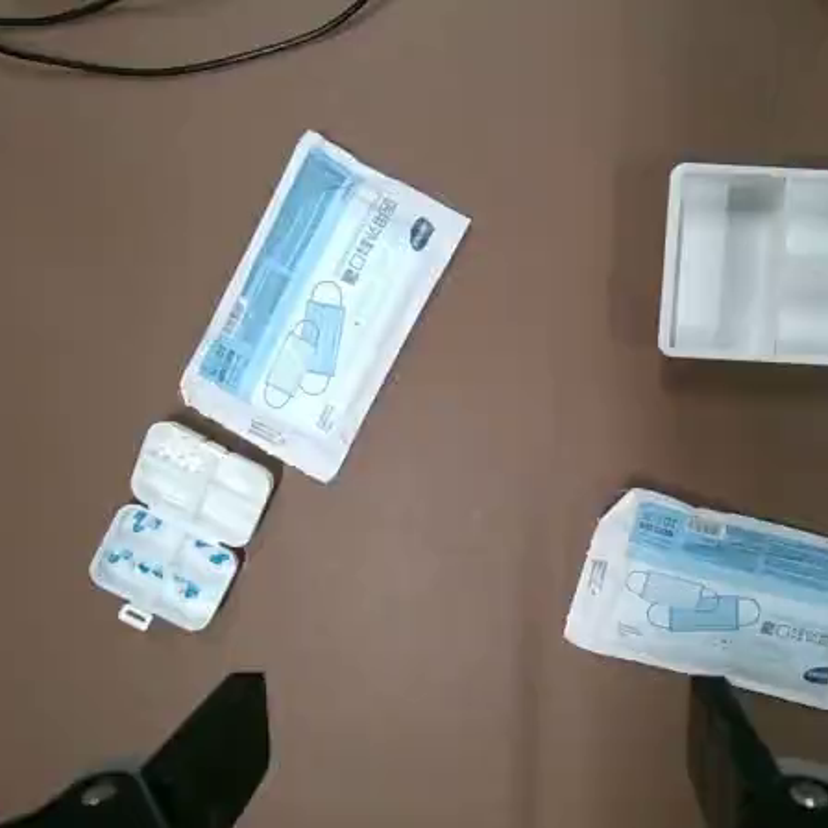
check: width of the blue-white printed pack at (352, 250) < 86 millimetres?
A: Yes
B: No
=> B
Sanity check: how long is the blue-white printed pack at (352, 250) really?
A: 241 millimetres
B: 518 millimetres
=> A
